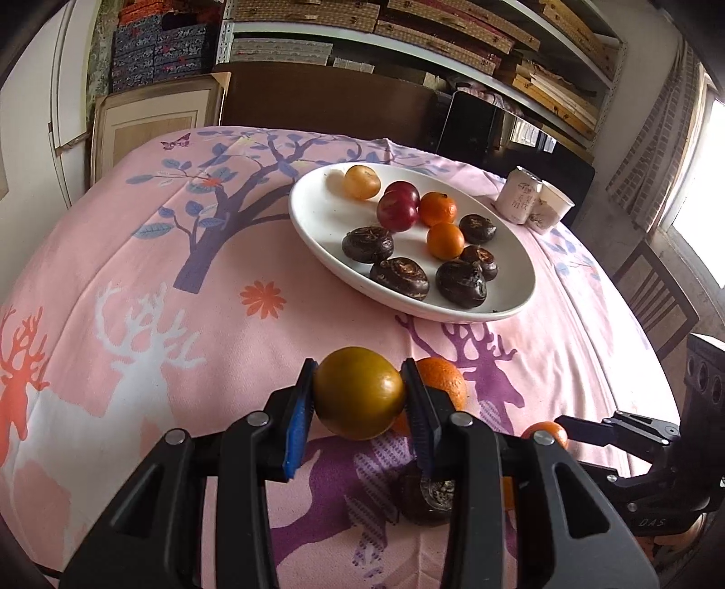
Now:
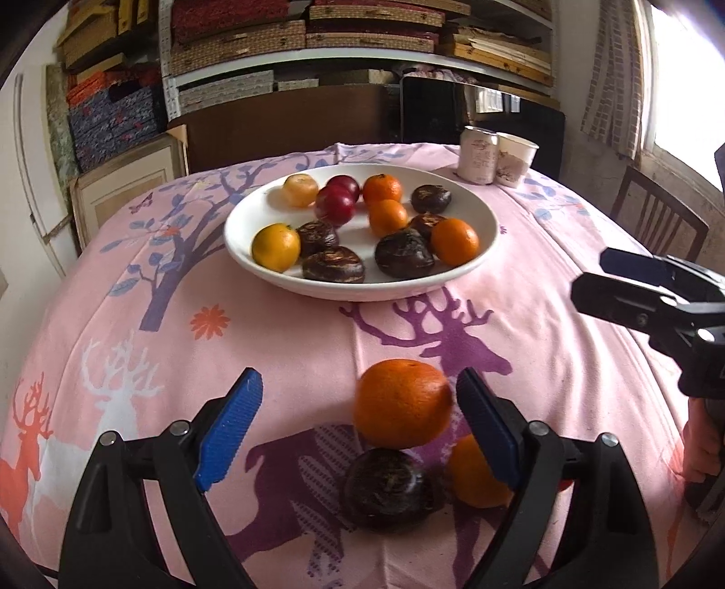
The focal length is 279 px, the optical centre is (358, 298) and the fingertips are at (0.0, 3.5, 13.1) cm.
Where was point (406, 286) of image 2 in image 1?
[462, 315]
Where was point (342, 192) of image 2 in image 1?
[408, 201]
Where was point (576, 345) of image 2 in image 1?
[572, 395]
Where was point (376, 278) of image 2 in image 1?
[436, 299]
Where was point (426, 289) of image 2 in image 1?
[475, 320]
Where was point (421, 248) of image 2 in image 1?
[480, 283]
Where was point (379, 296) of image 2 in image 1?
[436, 317]
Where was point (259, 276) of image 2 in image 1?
[325, 264]
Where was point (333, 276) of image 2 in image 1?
[406, 289]
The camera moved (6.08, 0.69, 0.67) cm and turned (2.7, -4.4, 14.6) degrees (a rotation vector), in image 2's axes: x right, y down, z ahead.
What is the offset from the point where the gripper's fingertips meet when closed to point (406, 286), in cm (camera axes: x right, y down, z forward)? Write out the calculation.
Match in image 1: (462, 315)
Lens distortion: too large to triangulate
Depth ≈ 16.0 cm
Right of the camera = (x - centre x) * depth / focal length = (406 - 358) * 16.0 / 279 = 2.8 cm
Down from the camera = (y - centre y) * depth / focal length = (286 - 298) * 16.0 / 279 = -0.7 cm
From the fingertips = (right, down, depth) - fingertips = (2.8, -0.7, 16.0) - (0.0, 3.5, 13.1) = (2.8, -4.2, 2.9) cm
Would closing now pinch that exact spot? no
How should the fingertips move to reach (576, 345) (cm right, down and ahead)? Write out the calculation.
Match in image 1: (572, 395)
Lens distortion: too large to triangulate
Depth ≈ 16.6 cm
Right of the camera ≈ 17.0 cm
Down from the camera ≈ 3.6 cm
From the fingertips = (right, down, depth) - fingertips = (17.0, 3.6, 16.6) - (0.0, 3.5, 13.1) = (17.0, 0.1, 3.5) cm
Would closing now pinch that exact spot? no
